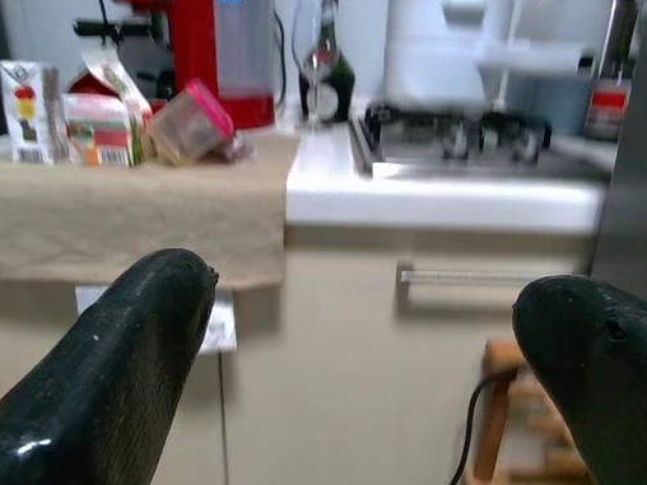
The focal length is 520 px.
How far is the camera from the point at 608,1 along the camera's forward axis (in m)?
0.782

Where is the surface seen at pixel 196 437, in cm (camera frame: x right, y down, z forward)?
(-14.9, 23.0, 60.5)

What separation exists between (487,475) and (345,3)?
798 mm

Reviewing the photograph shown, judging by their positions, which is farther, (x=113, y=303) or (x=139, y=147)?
(x=139, y=147)

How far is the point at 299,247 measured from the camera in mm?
513

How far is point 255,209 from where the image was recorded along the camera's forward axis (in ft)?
1.560

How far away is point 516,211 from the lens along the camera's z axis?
0.489 metres

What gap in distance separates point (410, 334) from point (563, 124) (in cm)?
49.7

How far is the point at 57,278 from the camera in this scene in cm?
49.0

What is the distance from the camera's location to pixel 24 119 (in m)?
0.513

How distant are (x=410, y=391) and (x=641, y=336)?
0.528 meters

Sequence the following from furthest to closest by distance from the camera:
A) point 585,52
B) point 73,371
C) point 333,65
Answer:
point 333,65 → point 585,52 → point 73,371

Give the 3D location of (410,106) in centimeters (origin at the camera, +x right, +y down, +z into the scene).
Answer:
(13.3, -20.8, 78.7)

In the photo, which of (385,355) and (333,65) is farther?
(333,65)

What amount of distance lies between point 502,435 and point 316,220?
0.317m

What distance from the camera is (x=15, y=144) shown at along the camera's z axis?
520 mm

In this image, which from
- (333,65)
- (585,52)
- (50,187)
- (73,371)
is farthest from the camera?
(333,65)

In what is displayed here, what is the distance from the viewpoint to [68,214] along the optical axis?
0.475 meters

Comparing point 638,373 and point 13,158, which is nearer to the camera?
point 638,373

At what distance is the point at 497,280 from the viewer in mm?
516

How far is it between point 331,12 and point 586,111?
0.443 m

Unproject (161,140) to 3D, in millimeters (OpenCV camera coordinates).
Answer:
(-162, -102, 517)
